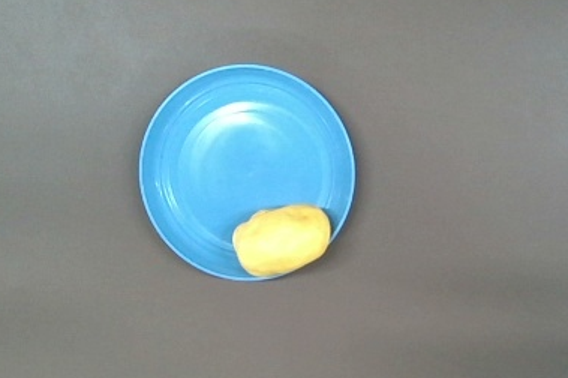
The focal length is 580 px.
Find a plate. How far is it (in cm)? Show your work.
Location: (228, 161)
Edge pixels: (154, 228), (335, 112)
Apparent size = √((335 − 154)² + (228 − 112)²) = 215 px
True size ≈ 20.2 cm
Distance from the camera = focal length × true size ÷ apparent size = 580 × 20.2 ÷ 215 = 54.5 cm
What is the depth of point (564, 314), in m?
0.579
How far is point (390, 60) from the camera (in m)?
0.545
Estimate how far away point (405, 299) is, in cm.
57.7
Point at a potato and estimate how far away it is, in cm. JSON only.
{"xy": [282, 240], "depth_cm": 51.5}
